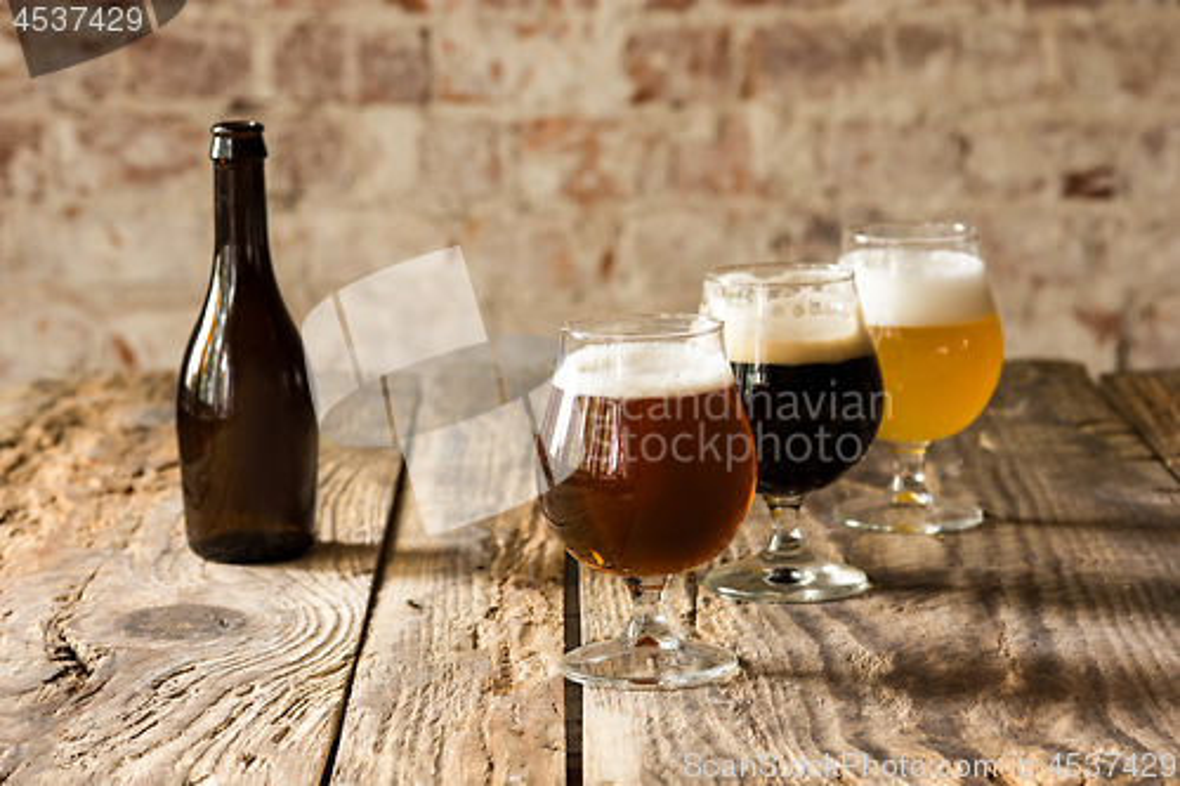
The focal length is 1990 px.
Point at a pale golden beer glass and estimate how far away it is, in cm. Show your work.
Position in the image: (923, 359)
Edge pixels: (921, 532), (926, 225)
Span in the image = sqrt((926 - 921)**2 + (532 - 225)**2) = 307 px
Actual span ~ 16.5 cm
Depth = focal length * actual span / span in the image = 1990 * 16.5 / 307 = 107.0 cm
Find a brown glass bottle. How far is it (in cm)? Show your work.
Position in the image: (244, 383)
Edge pixels: (234, 123), (253, 558)
Span in the image = sqrt((253 - 234)**2 + (558 - 123)**2) = 435 px
Actual span ~ 22.1 cm
Depth = focal length * actual span / span in the image = 1990 * 22.1 / 435 = 101.1 cm
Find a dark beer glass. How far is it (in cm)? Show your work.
Position in the image: (647, 480)
Edge pixels: (643, 315), (647, 688)
Span in the image = sqrt((647 - 643)**2 + (688 - 315)**2) = 373 px
Actual span ~ 16.0 cm
Depth = focal length * actual span / span in the image = 1990 * 16.0 / 373 = 85.4 cm
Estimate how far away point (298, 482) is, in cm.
102.4
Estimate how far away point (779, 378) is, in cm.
96.5
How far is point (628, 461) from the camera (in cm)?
84.7
